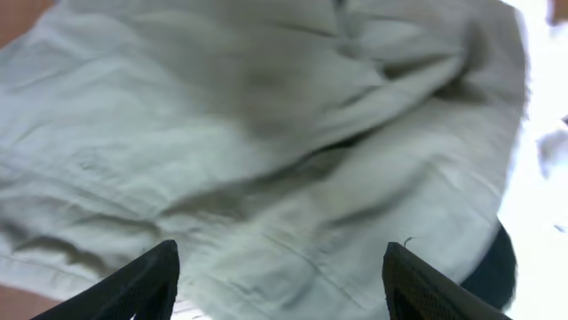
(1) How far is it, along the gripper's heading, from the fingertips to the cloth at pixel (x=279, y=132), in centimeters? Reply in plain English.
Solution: The remaining forward travel before the fingers are even with the cloth at pixel (x=279, y=132) is 23.4cm.
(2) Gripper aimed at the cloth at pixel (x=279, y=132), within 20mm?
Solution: nope
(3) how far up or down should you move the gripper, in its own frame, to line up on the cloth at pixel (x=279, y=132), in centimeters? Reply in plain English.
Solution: In gripper coordinates, the vertical correction needed to align with the cloth at pixel (x=279, y=132) is 3.7cm down.
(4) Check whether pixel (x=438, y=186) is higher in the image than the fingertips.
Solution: Yep.
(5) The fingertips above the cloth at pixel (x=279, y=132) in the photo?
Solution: Nope.
